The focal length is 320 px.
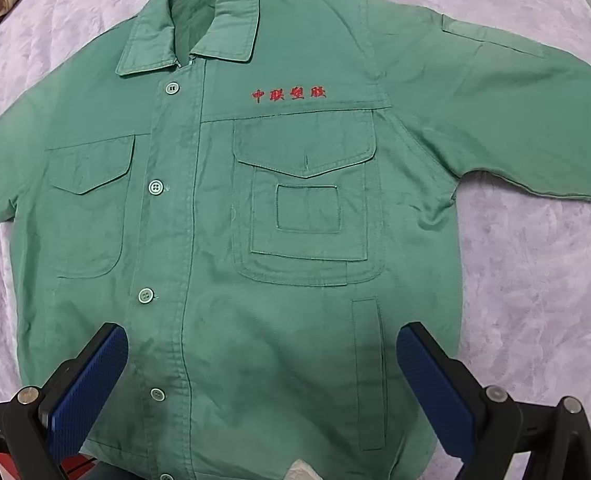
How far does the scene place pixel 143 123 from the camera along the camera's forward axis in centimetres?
30.0

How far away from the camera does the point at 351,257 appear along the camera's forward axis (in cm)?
26.7

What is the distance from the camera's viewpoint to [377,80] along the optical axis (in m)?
0.27

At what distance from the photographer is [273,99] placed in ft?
0.93

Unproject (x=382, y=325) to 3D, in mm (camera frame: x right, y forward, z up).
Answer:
(72, 250, -70)

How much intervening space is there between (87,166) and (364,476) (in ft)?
1.44

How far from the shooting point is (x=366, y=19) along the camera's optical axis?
0.897 ft

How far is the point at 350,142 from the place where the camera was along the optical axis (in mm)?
276

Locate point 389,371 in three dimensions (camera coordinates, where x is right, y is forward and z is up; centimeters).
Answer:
(8.0, 24.4, -10.9)

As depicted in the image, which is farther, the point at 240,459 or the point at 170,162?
the point at 170,162

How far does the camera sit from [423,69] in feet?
0.87

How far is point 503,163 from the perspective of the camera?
0.24 metres

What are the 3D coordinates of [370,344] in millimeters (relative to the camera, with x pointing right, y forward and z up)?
(62, 247, -84)

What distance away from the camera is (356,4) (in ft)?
0.90

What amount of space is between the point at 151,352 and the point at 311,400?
14.6 centimetres

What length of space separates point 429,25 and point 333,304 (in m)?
0.30

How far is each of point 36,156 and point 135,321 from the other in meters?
0.28

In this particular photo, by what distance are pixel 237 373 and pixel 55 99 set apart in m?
0.42

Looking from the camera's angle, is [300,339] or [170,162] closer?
[300,339]

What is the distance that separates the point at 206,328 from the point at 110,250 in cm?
13.5
